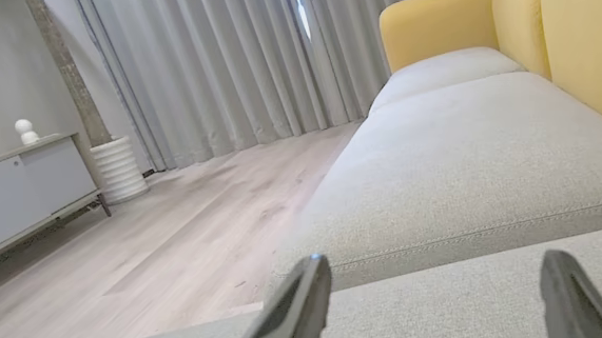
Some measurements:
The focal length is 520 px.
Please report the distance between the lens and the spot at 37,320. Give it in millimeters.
1904mm
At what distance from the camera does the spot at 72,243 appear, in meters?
2.845m
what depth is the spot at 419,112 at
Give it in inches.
48.0in
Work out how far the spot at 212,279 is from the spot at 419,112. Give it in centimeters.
86.9cm
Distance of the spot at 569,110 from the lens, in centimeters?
85.5cm
